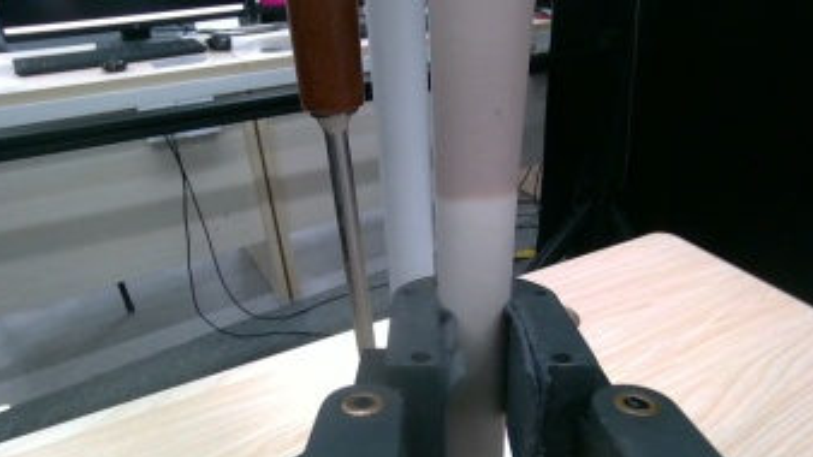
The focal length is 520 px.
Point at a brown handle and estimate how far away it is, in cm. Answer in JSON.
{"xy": [323, 92], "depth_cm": 13.6}
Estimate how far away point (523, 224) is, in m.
2.027
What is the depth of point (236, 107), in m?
0.942
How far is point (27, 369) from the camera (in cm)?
144.2
